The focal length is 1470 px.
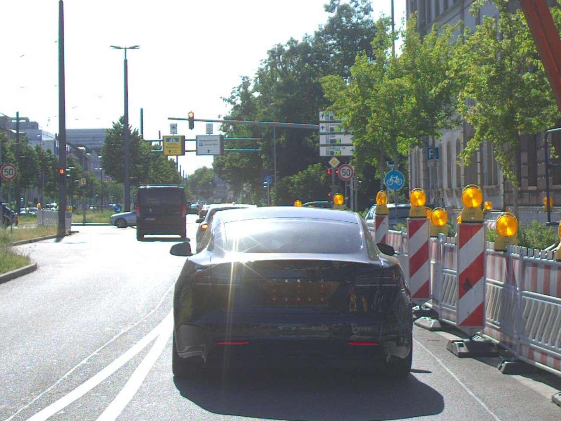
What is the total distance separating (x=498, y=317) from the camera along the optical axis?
47.8 feet

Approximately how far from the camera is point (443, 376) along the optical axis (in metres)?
12.8

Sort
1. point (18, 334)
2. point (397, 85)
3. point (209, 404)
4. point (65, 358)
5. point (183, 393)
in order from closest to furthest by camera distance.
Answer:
point (209, 404)
point (183, 393)
point (65, 358)
point (18, 334)
point (397, 85)

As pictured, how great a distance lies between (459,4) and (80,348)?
50182 millimetres

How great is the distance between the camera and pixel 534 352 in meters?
12.8

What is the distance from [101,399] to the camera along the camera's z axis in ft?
36.4

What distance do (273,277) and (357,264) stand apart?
686 mm

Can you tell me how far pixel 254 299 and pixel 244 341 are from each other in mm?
325

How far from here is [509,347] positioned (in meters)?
14.3

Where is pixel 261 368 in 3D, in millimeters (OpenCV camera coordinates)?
(-144, 1193, 11220)

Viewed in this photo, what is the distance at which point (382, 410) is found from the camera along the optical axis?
10.9m

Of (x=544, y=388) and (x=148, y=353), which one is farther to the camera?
(x=148, y=353)

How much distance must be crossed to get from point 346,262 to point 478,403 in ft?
4.81

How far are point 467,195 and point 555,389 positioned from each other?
50040mm

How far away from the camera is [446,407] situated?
1090cm

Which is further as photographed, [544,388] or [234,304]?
[544,388]

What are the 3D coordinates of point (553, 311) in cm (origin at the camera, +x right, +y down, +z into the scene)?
(228, 84, 1224)

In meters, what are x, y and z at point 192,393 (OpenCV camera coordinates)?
(-0.69, 1.43, 11.58)

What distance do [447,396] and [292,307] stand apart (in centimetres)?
143

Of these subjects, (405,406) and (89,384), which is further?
(89,384)

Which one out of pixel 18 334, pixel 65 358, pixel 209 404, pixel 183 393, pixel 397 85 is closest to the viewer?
pixel 209 404

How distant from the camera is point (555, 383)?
12391 mm

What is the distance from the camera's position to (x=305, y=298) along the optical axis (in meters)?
11.2
